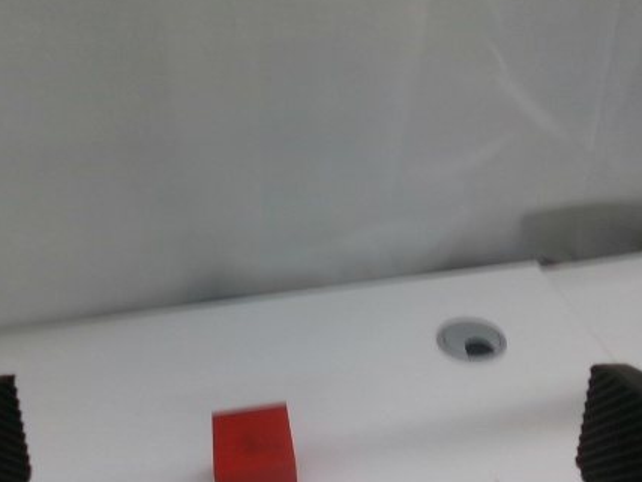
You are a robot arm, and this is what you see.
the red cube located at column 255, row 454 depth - 417 mm
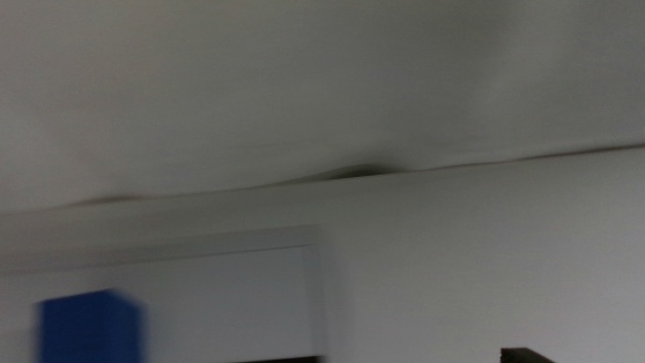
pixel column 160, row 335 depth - 382 mm
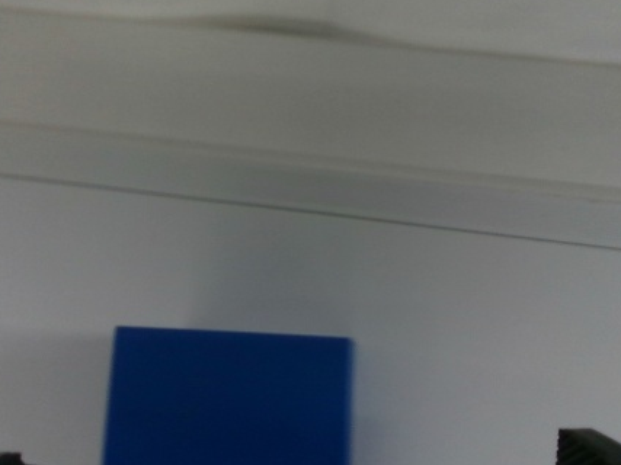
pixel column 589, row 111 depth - 183 mm
